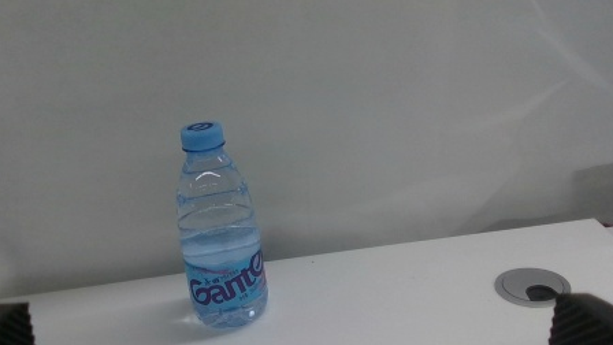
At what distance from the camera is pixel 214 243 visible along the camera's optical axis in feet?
1.570

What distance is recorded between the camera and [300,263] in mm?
603

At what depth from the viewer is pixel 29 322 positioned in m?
0.114

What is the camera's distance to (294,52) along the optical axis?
0.567 m

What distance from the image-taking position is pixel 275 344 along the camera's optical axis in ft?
1.564

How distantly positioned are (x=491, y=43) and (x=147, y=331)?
408 mm

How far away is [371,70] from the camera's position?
0.585 m

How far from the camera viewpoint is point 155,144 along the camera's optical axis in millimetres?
581

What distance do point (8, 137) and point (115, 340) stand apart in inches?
8.45

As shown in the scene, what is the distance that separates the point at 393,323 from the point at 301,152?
0.193 metres

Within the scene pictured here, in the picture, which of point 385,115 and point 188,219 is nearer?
point 188,219

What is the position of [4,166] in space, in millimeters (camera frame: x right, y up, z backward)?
(-284, 6, -566)

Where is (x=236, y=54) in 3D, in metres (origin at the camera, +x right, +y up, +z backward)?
(-0.064, 0.108, -0.561)

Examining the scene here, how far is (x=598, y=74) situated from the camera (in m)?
0.629

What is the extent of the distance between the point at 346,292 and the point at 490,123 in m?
0.227

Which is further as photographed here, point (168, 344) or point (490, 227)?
point (490, 227)

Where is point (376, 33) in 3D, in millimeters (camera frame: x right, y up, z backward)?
(64, 127, -573)

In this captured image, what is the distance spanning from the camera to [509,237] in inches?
24.20

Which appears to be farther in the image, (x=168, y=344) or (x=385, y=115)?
(x=385, y=115)

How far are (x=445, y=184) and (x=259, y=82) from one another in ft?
0.717

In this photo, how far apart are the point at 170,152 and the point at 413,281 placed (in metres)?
0.254
